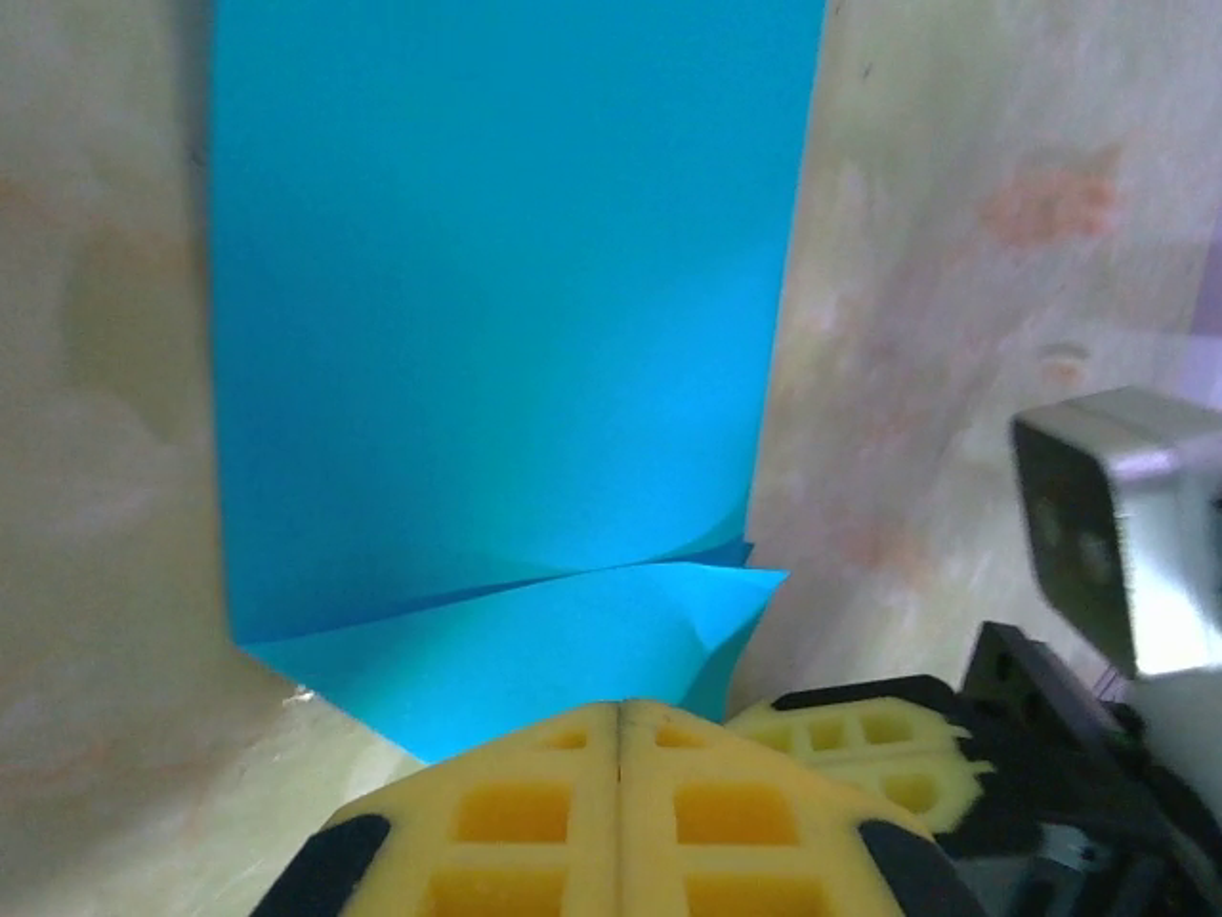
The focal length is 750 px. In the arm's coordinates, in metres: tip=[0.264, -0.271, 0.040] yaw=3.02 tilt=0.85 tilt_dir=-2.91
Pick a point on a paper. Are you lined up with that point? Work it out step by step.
Paper: at (503, 214)
Where the gripper would land if lowered straight down: (484, 622)
Gap right in the image ≈ 0.005 m
Gap up in the image ≈ 0.059 m
Image right, in the arm's axes = (cos(yaw), sin(yaw)) = (cos(3.02), sin(3.02)) = (-0.993, 0.121)
Image up, in the arm's axes = (-sin(yaw), cos(yaw)) = (-0.121, -0.993)
Move = gap right × image right + gap up × image up = 0.005 × (-0.993, 0.121) + 0.059 × (-0.121, -0.993) = (-0.012, -0.058) m
Goal = tip + move = (0.264, -0.271) + (-0.012, -0.058) = (0.252, -0.329) m
Distance to move = √((-0.012)² + (-0.058)²) = 0.059 m
Lined up (within 0.02 m)? 0.059 ≥ 0.02, so no
